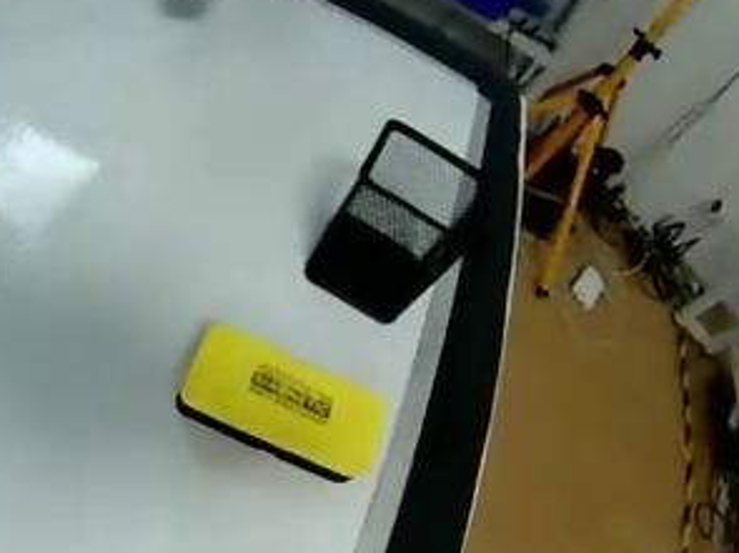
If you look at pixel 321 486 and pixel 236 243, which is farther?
pixel 236 243

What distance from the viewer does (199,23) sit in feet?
1.583

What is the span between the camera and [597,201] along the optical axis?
7.483 feet

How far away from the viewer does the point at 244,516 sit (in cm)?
24.7

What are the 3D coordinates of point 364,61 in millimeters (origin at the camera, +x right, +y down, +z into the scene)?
(0, -246, 567)

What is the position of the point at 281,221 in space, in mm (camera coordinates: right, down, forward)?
(-62, -40, 373)

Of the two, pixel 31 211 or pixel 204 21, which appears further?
pixel 204 21

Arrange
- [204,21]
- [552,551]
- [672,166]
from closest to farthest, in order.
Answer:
[204,21], [552,551], [672,166]

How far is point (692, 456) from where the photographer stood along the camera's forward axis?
1802mm

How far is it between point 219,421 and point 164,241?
13.0cm

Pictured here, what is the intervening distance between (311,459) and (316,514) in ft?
0.120

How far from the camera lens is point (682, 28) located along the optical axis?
6.094 ft

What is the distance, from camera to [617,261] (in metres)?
2.247

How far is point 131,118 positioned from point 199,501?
28.9cm

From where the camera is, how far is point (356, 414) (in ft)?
0.926

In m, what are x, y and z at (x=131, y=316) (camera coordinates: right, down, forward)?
(-0.136, 0.020, 0.280)

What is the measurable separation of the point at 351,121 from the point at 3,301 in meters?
0.342

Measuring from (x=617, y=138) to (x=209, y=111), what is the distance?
7.928 feet

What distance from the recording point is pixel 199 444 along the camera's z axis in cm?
25.8

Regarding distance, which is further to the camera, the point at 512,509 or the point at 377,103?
the point at 512,509

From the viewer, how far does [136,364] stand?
26.6 centimetres

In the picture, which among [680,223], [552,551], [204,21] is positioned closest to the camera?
[204,21]

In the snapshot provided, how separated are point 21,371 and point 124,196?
141 millimetres
